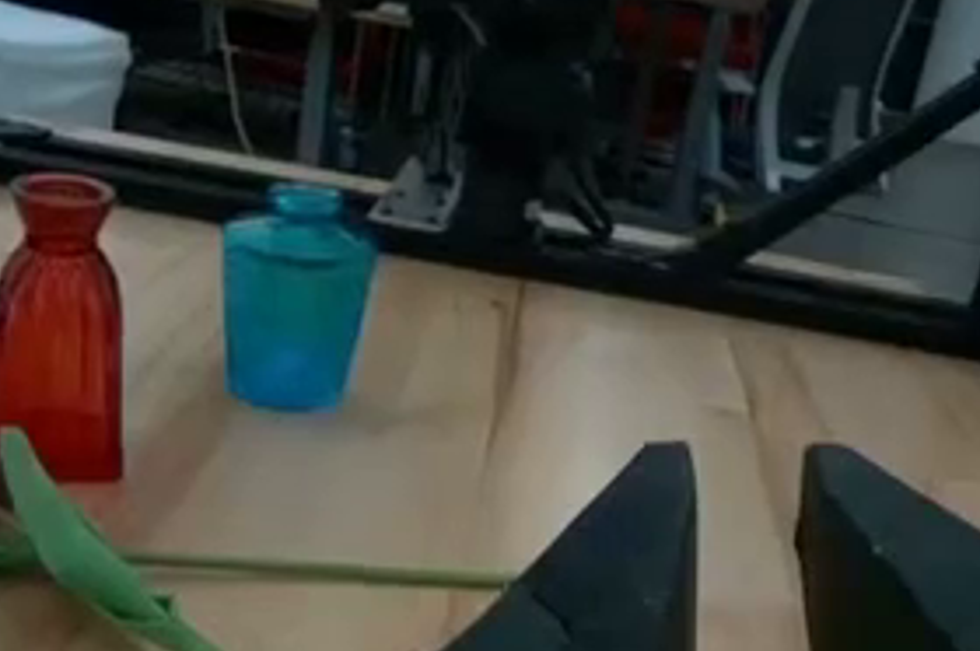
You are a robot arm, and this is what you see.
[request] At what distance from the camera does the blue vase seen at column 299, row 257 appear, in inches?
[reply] 20.0 in, roughly.
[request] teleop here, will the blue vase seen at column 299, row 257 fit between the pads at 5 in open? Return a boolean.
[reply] true
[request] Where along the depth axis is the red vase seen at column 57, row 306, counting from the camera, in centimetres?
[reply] About 41.8 cm from the camera.
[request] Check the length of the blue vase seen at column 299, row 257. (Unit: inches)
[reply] 4.1 in or so.
